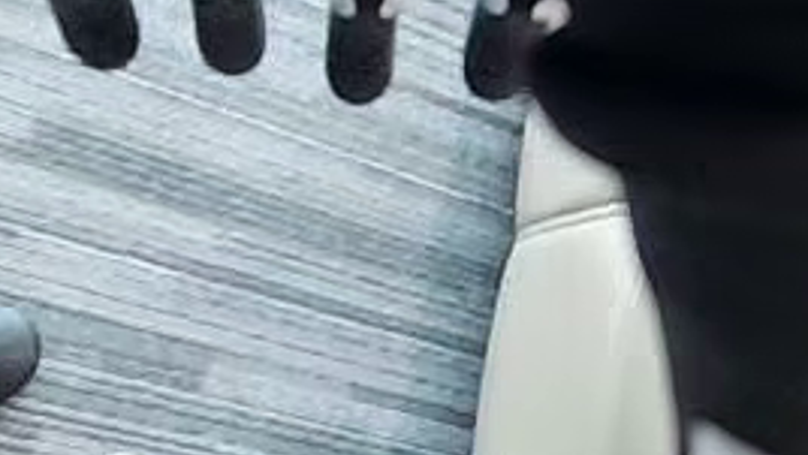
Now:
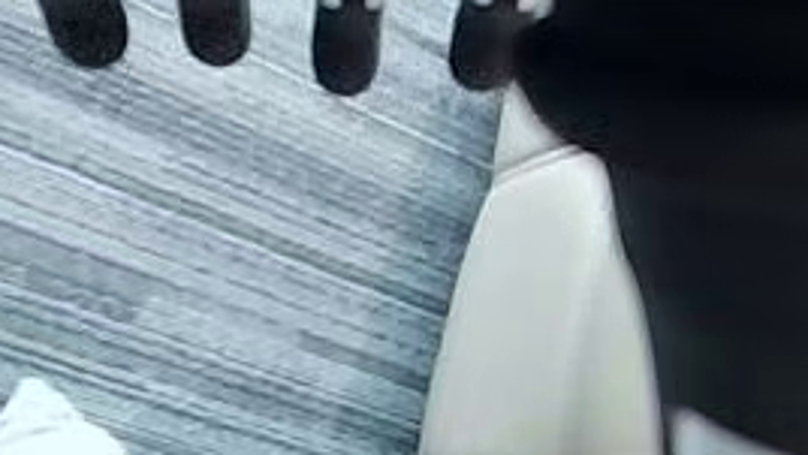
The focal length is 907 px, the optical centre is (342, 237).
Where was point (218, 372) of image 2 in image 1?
[279, 428]
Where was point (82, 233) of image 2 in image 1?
[147, 314]
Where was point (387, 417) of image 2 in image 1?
[434, 454]
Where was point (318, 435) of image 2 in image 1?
out of view
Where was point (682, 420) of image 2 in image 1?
on the gripper
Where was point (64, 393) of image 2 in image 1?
out of view
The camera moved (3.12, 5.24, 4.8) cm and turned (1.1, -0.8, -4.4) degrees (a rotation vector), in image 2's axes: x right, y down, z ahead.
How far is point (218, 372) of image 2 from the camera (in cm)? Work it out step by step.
Match in image 1: (279, 428)
Lens distortion: small
Corrected for the turn = (279, 428) rotated by (-1.1, 0.8, 4.4) degrees = (276, 441)
Parallax in y = 441 − 372 = 69 px
Pixels from centre = 441 − 237 = 204 px
Depth = (focal length × move down − pixels from centre × move ahead) / parallax = (907 × 5.24 − 204 × 4.8) / 69 = (4752.68 − 979.2) / 69 = 3773.48 / 69 = 54.7 cm
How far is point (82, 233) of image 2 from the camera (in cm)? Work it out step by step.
Match in image 1: (147, 314)
Lens distortion: small
Corrected for the turn = (147, 314) rotated by (-1.1, 0.8, 4.4) degrees = (154, 317)
Parallax in y = 317 − 233 = 84 px
Pixels from centre = 317 − 237 = 80 px
Depth = (focal length × move down − pixels from centre × move ahead) / parallax = (907 × 5.24 − 80 × 4.8) / 84 = (4752.68 − 384) / 84 = 4368.68 / 84 = 52.0 cm
